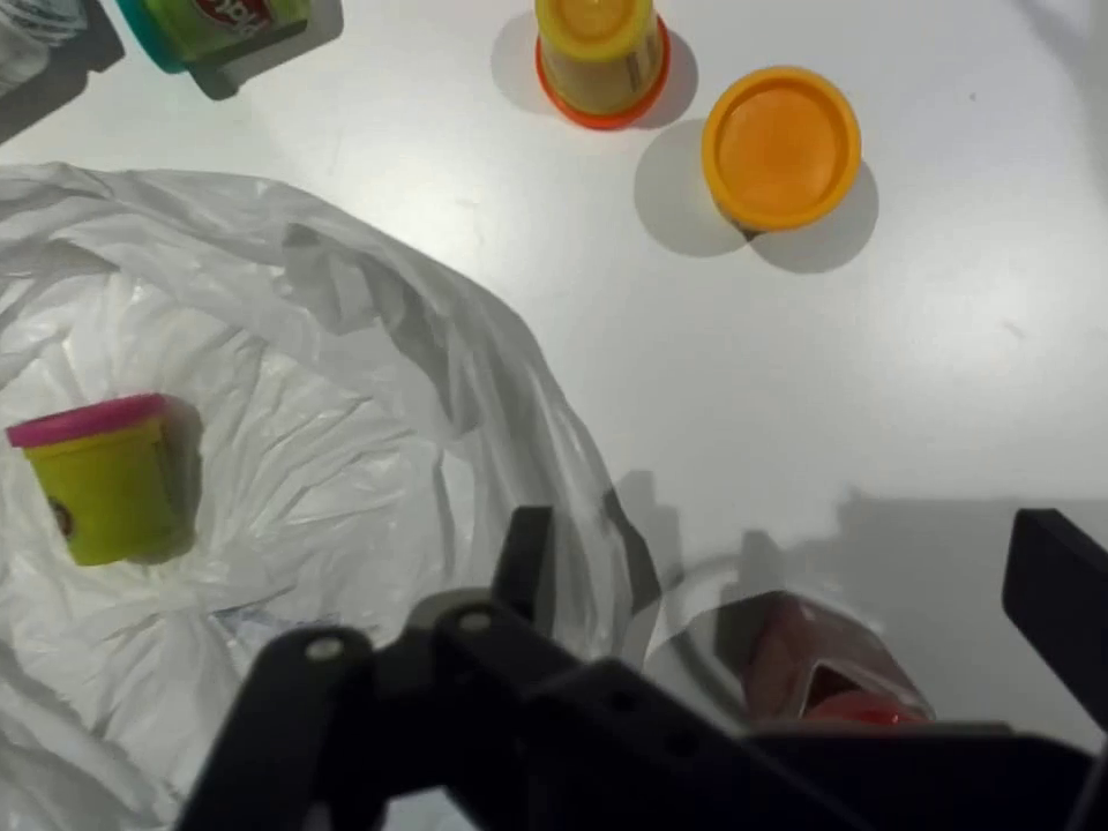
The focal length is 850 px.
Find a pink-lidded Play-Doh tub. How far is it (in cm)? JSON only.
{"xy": [114, 491], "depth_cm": 30.4}
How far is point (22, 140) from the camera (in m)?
0.338
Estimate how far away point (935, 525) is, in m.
0.335
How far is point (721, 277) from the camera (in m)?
0.331
